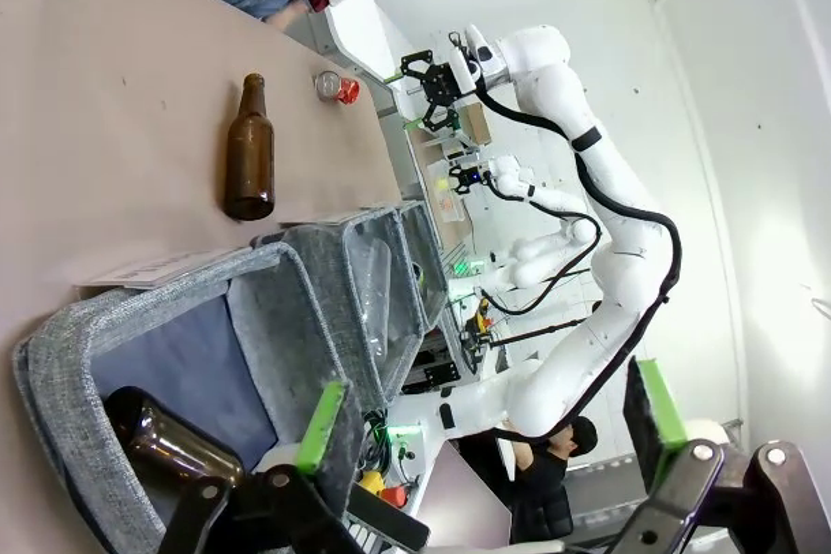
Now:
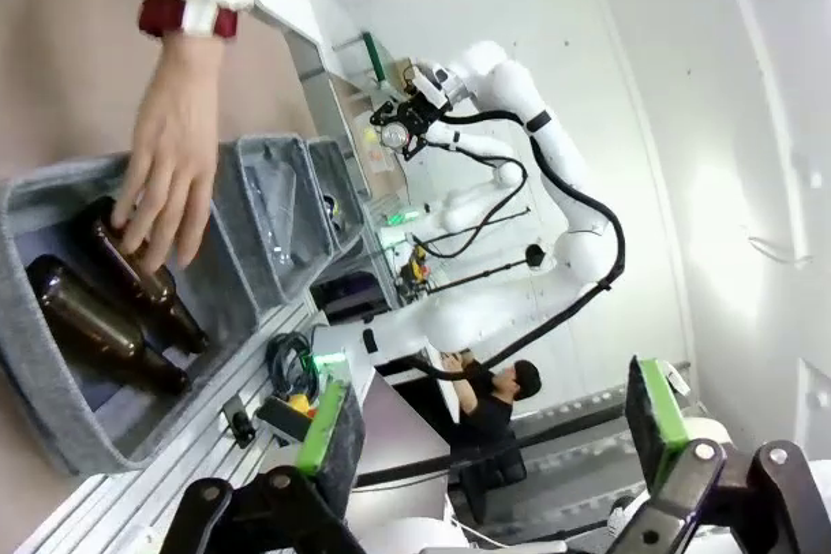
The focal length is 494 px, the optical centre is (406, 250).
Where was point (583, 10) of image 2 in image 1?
[653, 58]
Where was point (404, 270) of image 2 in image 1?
[469, 323]
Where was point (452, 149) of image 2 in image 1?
[525, 202]
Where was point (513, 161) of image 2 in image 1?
[587, 218]
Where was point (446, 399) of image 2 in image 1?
[504, 456]
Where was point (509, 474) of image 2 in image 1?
[556, 528]
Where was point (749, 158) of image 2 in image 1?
[818, 219]
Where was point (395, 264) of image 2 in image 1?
[461, 317]
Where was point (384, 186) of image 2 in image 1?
[452, 235]
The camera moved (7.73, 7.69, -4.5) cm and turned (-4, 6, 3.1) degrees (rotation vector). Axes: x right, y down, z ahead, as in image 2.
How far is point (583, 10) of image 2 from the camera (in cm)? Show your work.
Match in image 1: (653, 58)
Lens distortion: too large to triangulate
Estimated depth ≈ 324.8 cm
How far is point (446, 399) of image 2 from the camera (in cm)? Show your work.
Match in image 1: (504, 456)
Lens distortion: too large to triangulate
Estimated depth ≈ 236.3 cm
